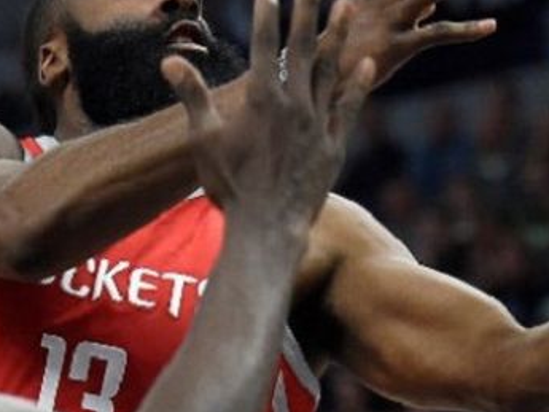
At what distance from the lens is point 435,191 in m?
23.8

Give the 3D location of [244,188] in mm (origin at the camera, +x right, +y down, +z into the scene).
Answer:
(-35, -20, 4833)

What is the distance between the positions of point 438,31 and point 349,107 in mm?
1466

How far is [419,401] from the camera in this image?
793 cm

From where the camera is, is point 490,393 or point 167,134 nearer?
point 167,134

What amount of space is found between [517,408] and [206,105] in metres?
2.78

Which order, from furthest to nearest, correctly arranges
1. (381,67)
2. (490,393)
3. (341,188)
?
(341,188) > (490,393) > (381,67)

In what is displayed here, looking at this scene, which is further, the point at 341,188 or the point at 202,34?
the point at 341,188

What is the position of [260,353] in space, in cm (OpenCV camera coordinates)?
(-2, 17, 477)

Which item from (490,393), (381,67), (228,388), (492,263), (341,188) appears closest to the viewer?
(228,388)

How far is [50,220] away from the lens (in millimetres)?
6737

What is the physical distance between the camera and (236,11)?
27.6m

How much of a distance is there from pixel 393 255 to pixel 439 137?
1604 centimetres

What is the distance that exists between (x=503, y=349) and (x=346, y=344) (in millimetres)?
418

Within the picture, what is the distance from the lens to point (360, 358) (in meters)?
7.97

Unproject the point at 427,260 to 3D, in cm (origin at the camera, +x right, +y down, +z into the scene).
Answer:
(78, 28, 2133)

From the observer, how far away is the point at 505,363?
761 centimetres

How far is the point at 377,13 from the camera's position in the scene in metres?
6.47

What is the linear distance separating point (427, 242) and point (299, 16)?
16.5m

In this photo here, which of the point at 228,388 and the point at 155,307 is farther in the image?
the point at 155,307

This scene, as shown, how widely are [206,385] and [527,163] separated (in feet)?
56.9

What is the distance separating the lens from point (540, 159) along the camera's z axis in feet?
71.1

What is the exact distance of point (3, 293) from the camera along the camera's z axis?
7.69m
